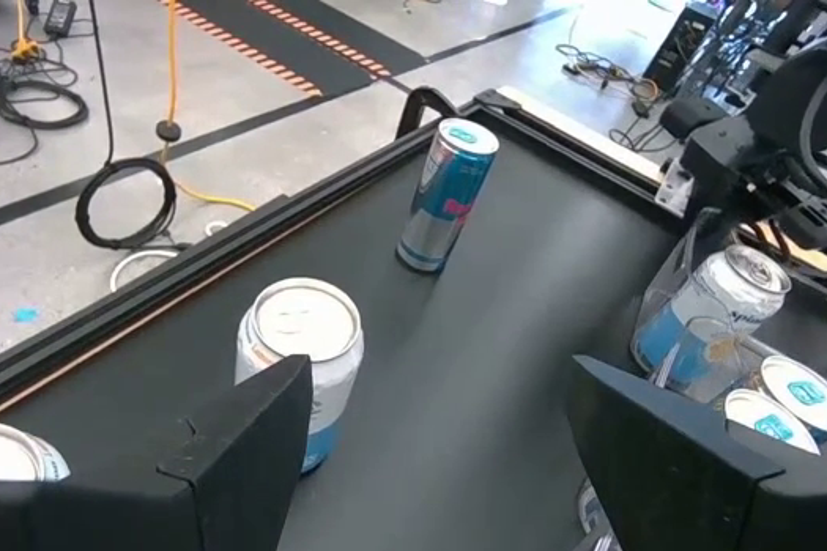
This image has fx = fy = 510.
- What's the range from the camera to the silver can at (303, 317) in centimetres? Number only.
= 26.1
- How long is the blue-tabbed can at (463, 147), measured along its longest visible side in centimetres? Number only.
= 14.4
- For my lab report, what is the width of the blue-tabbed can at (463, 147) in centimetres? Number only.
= 5.1
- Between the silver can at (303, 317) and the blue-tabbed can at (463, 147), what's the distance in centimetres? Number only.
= 22.2
